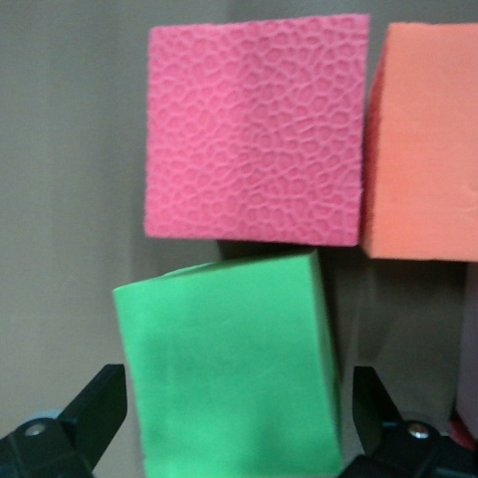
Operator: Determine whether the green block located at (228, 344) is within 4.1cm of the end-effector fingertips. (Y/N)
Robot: N.
